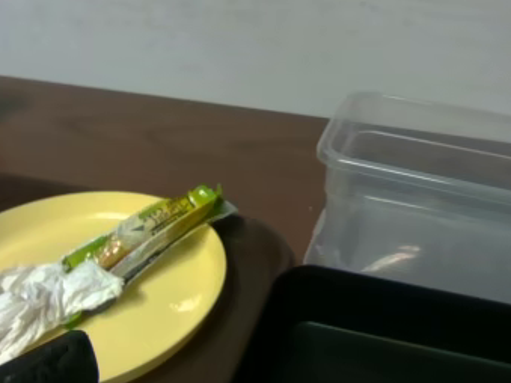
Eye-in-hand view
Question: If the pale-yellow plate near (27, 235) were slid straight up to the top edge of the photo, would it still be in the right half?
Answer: No.

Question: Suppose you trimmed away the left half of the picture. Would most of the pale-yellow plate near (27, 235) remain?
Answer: No.

